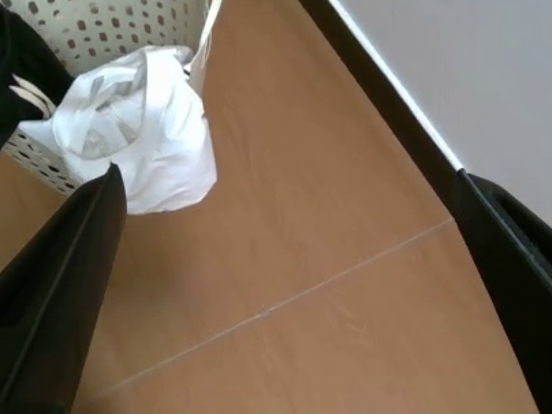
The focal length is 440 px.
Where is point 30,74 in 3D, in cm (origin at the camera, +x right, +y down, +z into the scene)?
(-31.4, -17.0, 55.3)

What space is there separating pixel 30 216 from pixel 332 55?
741mm

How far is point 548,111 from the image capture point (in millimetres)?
630

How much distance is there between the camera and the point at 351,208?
888mm

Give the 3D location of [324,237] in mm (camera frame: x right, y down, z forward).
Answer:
(93, 58, 857)

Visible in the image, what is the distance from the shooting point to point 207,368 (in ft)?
2.43

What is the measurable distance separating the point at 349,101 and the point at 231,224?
39.2 centimetres

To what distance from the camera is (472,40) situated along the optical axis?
2.279ft

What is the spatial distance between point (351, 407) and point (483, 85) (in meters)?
0.56

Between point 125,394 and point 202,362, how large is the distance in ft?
0.44

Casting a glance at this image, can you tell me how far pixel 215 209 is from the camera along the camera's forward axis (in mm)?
860

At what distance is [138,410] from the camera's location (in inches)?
27.73

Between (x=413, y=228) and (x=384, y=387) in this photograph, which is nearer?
(x=384, y=387)

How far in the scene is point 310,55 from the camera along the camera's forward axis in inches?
41.10

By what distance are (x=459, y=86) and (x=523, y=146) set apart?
0.478 feet

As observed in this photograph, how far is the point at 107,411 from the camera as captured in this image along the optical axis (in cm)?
69.9

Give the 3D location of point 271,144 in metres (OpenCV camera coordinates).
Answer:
(-0.010, -0.132, 0.933)

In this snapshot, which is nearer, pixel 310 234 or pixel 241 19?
pixel 310 234

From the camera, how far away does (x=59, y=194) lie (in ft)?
2.77

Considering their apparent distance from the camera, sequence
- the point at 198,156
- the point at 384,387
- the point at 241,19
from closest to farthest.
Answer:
1. the point at 198,156
2. the point at 384,387
3. the point at 241,19

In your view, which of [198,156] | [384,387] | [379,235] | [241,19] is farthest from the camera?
[241,19]

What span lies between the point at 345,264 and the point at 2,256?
2.073ft

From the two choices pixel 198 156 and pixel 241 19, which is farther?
pixel 241 19
